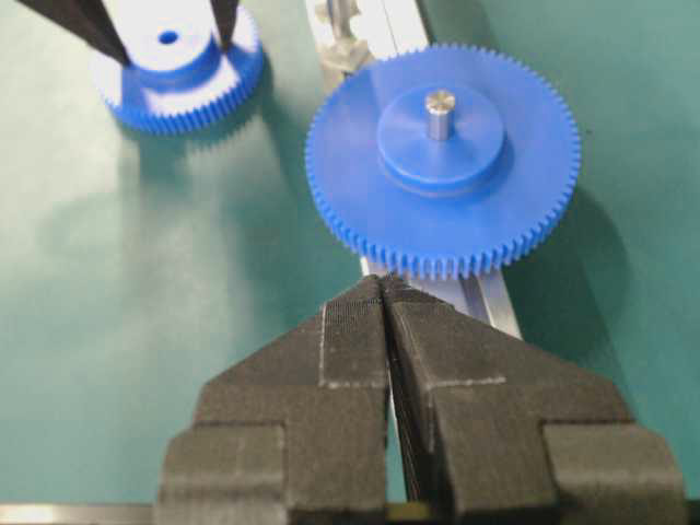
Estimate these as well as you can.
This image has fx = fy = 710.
**Question:** Tell me the distance from the camera to the point at 173,77. Report lengths in millimetres.
**Answer:** Somewhere near 401 mm.

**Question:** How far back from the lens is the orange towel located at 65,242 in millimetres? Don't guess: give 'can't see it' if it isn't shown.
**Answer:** can't see it

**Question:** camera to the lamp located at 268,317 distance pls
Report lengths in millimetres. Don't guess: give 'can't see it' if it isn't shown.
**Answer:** can't see it

**Question:** Estimate the distance between the camera and the point at 265,311. Report lengths in millimetres.
**Answer:** 346 mm or so.

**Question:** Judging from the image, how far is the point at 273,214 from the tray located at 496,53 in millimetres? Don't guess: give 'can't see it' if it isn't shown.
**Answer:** can't see it

